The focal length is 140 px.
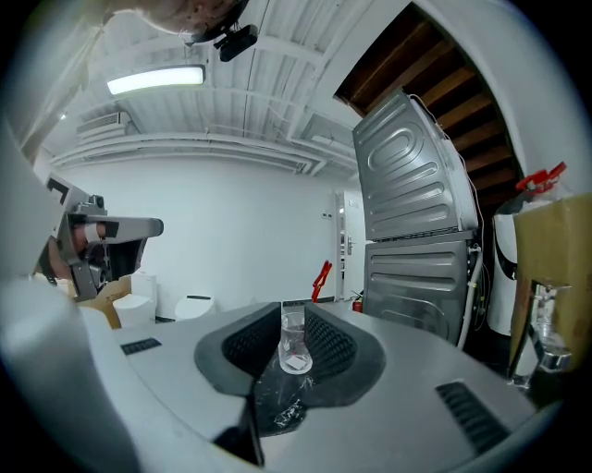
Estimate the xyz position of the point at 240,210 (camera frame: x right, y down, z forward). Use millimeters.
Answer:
(-802, -366, 1945)

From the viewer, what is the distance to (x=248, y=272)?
6.226ft

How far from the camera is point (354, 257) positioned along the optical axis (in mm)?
2352

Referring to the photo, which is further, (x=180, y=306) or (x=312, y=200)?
(x=312, y=200)

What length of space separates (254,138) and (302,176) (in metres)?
1.01

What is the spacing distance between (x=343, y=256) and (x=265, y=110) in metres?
2.49

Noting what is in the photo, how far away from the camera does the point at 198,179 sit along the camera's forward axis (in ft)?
5.82

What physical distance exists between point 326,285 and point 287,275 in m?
0.71

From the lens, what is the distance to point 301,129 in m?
1.55

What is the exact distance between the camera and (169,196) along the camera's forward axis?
63.58 inches

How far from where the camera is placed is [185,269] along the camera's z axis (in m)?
1.61

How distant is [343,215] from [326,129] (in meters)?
1.40

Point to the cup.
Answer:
[293, 341]

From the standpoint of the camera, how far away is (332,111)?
1239 millimetres

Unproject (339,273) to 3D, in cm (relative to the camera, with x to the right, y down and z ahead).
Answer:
(78.4, 67.9, 235.8)

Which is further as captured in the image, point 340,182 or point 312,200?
point 340,182

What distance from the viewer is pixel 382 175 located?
64.6 cm

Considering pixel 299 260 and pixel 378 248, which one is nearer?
pixel 378 248
